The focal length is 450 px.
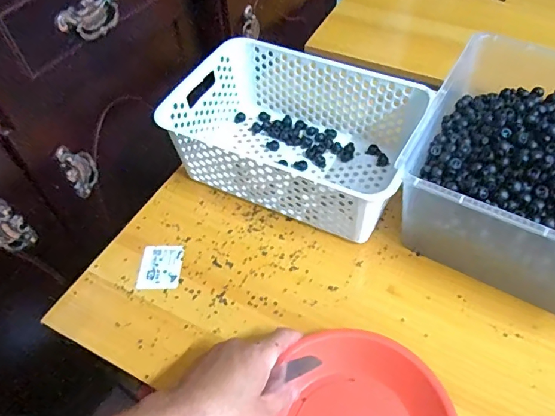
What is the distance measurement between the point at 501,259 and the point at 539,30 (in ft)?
2.26

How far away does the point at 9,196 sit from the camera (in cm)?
55.8

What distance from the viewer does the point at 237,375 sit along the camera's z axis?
39.1 centimetres

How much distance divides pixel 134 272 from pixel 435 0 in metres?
0.89

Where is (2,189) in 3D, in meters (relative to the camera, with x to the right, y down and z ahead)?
(-0.325, -0.022, 0.544)

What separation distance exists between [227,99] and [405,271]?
36.6cm

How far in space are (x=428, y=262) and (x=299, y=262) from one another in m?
0.16

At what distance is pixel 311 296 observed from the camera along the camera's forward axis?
1.704ft

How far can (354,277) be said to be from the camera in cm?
53.2

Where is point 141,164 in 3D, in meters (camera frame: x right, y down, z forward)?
(-0.211, -0.067, 0.705)

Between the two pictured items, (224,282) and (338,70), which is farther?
(338,70)

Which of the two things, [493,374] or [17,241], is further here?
[17,241]

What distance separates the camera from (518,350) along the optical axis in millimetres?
469

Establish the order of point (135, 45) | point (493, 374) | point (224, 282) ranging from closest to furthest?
point (493, 374) < point (224, 282) < point (135, 45)

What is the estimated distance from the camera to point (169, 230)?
0.59 meters

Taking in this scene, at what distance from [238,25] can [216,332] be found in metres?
0.48

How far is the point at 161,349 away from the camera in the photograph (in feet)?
1.61

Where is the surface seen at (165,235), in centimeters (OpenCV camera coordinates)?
(-14.3, 3.6, 58.1)

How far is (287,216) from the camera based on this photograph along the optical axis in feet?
1.93

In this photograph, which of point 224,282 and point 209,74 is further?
point 209,74

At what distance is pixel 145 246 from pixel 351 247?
25.9 centimetres

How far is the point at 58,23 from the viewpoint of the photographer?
19.30 inches

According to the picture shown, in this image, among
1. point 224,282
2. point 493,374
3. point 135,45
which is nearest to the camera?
point 493,374
